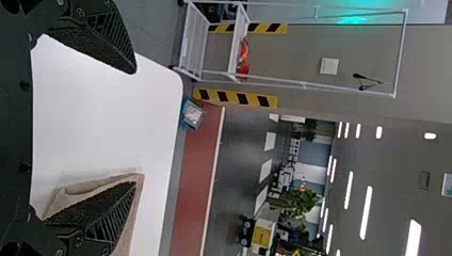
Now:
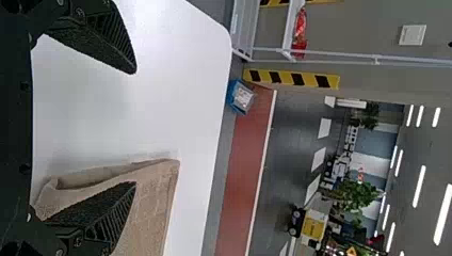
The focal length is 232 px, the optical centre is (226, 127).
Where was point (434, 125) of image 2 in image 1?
[357, 137]
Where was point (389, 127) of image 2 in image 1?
[325, 139]
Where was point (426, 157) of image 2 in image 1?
[353, 164]
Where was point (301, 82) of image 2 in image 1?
[245, 101]
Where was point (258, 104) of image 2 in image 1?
[207, 120]
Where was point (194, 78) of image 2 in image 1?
[155, 112]
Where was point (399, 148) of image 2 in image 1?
[333, 158]
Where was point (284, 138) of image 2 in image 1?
[232, 151]
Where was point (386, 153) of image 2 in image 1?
[323, 162]
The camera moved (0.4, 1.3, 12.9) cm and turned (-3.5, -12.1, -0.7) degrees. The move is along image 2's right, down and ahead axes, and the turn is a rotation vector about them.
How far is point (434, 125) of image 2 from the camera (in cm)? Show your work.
Same point in image 1: (357, 137)
Lens distortion: small
With the camera's turn undone = (357, 137) rotated by (3.5, 12.1, 0.7) degrees = (431, 125)
Shift in x = 431 - 434 = -3 px, too small to triangulate
Estimated depth ≈ 642.4 cm
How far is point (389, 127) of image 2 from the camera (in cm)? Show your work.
Same point in image 1: (325, 139)
Lens distortion: small
With the camera's turn undone = (325, 139) rotated by (3.5, 12.1, 0.7) degrees = (389, 127)
Shift in x = 389 - 389 = 0 px, too small to triangulate
Estimated depth ≈ 1206.1 cm
